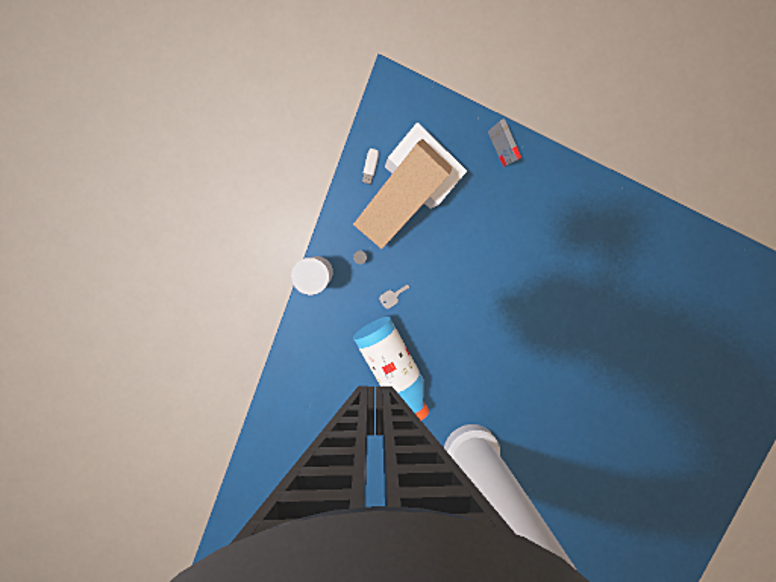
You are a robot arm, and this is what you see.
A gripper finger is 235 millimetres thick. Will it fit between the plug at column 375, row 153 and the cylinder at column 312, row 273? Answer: No
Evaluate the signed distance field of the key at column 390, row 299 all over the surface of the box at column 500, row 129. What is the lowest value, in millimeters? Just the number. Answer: 224
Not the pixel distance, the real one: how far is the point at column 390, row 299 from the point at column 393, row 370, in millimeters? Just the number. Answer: 105
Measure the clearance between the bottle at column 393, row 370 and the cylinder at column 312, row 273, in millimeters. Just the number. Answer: 82
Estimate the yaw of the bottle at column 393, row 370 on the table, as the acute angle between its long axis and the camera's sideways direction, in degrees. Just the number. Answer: 62
